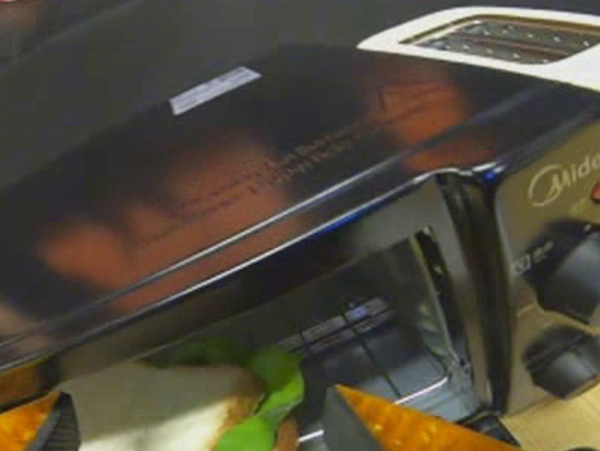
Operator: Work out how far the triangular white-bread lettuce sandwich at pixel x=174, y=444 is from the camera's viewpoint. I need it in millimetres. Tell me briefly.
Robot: 149 mm.
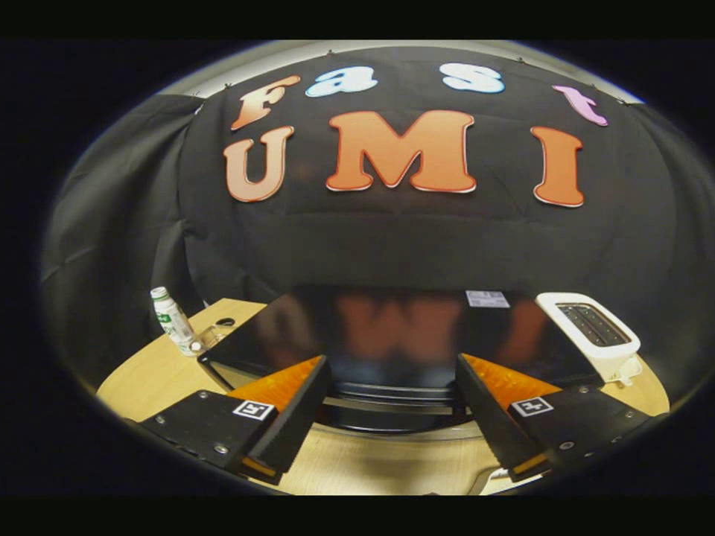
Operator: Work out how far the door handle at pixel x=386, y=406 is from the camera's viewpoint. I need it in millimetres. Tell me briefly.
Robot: 144 mm.
